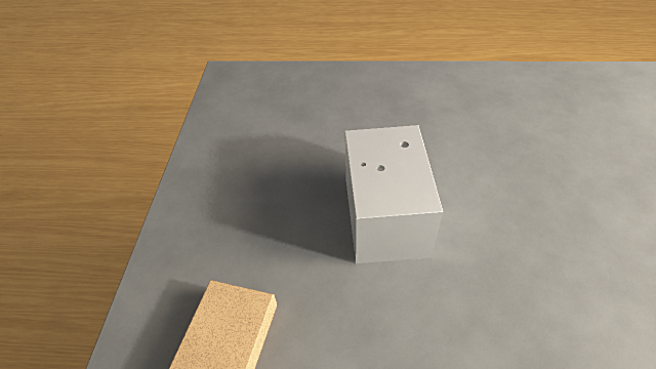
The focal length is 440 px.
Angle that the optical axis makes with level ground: 51 deg
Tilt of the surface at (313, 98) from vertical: 90 deg
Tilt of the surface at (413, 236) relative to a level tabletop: 90 deg
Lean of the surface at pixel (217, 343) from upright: 90 deg
